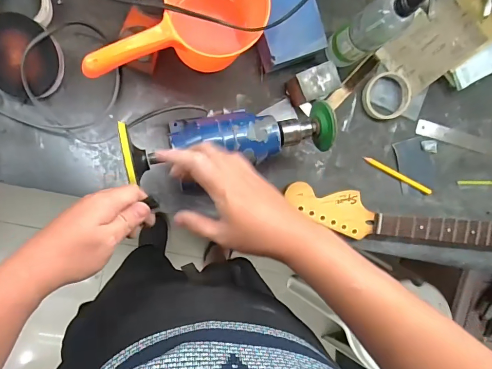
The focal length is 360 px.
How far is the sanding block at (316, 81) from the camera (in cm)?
64.2
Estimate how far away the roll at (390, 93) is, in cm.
68.0
